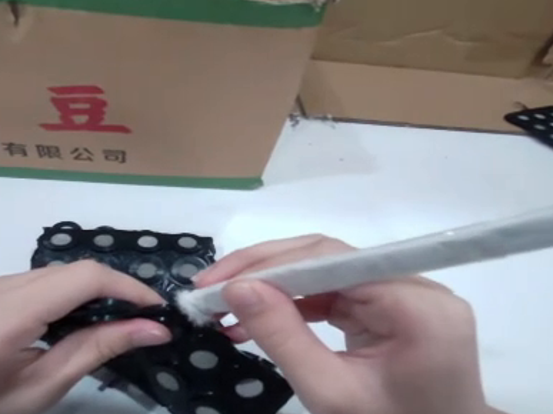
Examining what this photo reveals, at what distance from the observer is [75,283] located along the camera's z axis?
0.420 feet

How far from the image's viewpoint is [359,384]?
129 mm

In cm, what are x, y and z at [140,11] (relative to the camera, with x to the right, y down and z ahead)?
(-6.4, -12.0, 20.6)

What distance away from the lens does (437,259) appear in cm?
11.3

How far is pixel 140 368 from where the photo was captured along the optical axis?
0.169 m

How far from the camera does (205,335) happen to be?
0.159 meters

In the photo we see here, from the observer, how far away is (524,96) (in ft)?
1.921

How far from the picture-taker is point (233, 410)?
165 mm

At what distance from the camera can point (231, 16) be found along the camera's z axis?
8.50 inches

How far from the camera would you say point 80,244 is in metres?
0.235
